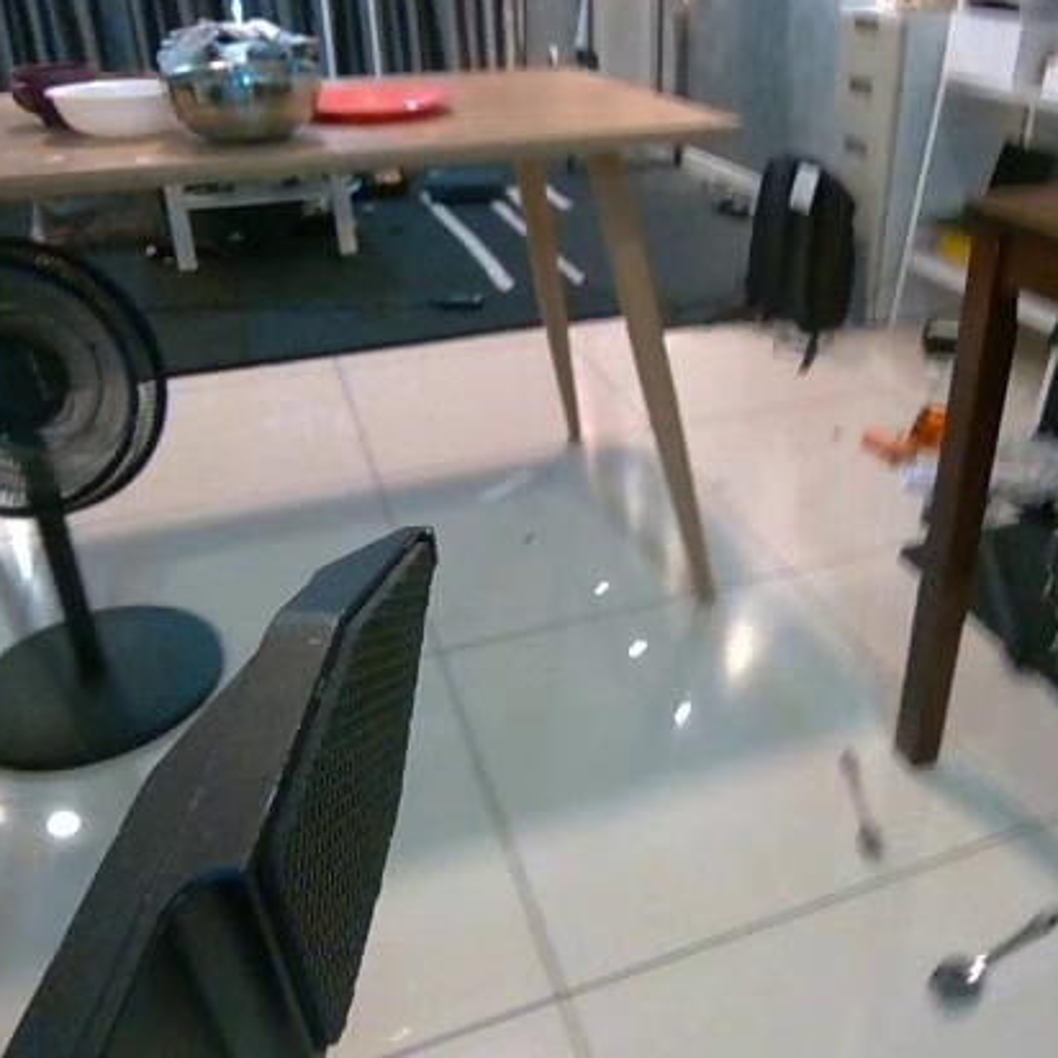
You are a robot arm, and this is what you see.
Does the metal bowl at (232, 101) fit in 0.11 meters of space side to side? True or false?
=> true
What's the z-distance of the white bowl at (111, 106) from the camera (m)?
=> 1.073 meters
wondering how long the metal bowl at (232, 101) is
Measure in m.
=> 0.141 meters
